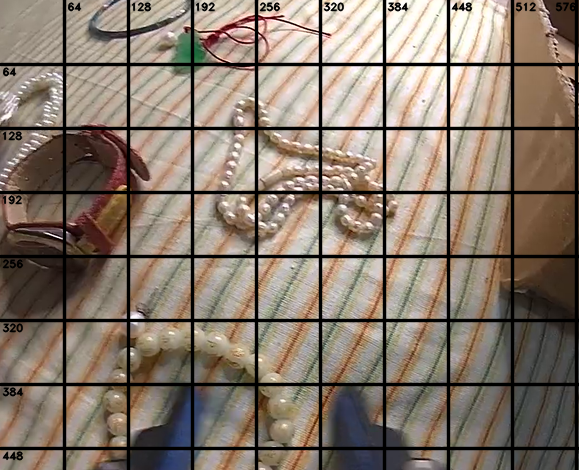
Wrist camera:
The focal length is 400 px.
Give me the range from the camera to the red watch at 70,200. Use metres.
About 0.147 meters.
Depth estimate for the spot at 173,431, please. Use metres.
Depth: 0.087 meters.
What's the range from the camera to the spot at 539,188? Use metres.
The spot at 539,188 sits about 0.111 meters away.
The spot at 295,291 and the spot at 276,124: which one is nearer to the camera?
The spot at 295,291, it seems.
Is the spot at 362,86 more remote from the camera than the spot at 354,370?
yes
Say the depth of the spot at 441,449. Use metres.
I'd estimate 0.106 meters.
